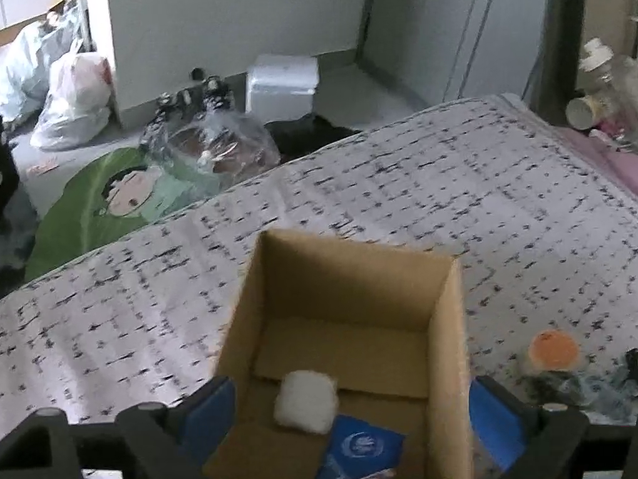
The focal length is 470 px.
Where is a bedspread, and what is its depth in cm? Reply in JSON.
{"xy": [475, 180], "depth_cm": 54.2}
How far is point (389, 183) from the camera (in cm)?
52.0
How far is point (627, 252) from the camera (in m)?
0.500
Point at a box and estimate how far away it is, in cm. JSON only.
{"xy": [374, 316], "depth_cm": 38.4}
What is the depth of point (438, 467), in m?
0.283
